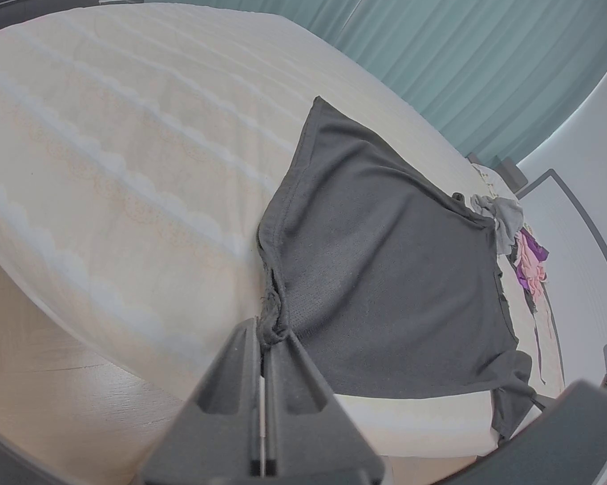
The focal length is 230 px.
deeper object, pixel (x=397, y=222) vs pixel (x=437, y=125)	Pixel (x=437, y=125)
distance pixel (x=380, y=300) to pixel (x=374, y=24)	172.3cm
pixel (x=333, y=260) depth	19.4cm
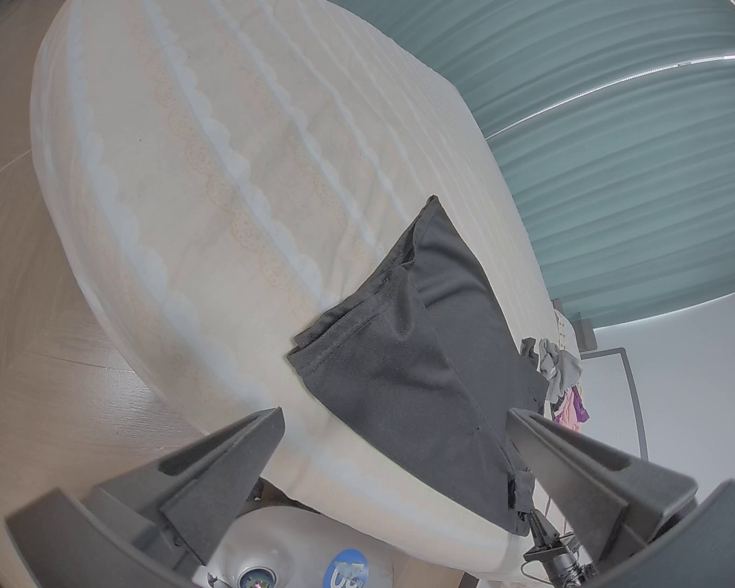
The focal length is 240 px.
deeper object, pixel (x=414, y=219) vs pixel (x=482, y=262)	Pixel (x=482, y=262)
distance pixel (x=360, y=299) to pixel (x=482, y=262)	33.7cm
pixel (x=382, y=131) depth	28.4cm
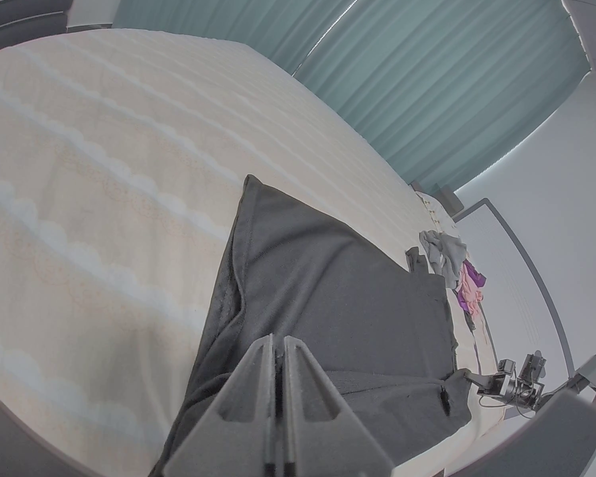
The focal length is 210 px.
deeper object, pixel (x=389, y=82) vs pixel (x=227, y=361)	Pixel (x=389, y=82)
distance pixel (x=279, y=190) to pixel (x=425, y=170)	190.0cm
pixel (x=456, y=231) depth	126.5cm
